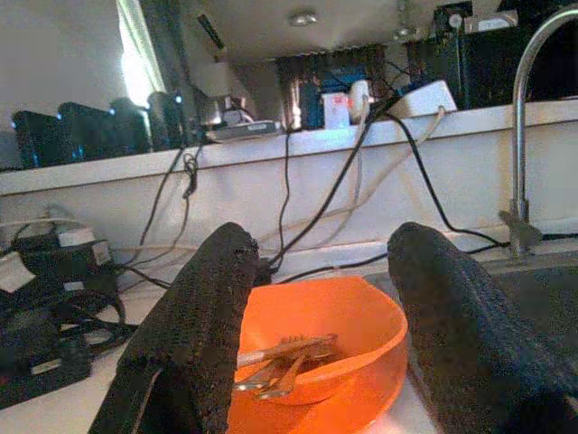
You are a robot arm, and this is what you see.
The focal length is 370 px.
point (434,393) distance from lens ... 8 cm.
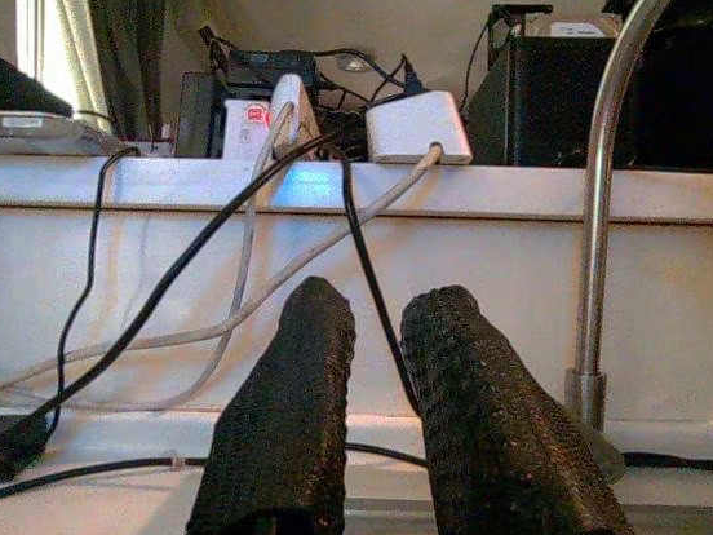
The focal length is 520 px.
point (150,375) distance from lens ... 40 cm.
